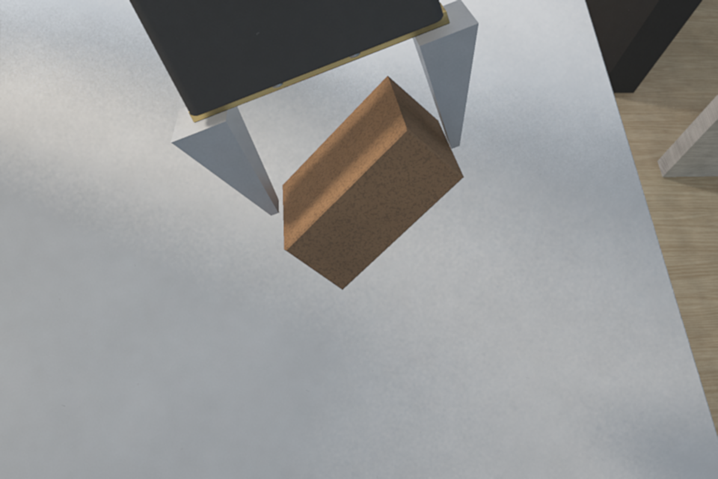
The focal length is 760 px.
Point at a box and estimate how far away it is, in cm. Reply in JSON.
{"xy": [366, 184], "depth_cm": 32.1}
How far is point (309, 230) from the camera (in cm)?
33.0
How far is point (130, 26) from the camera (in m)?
0.604
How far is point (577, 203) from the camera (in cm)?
58.7
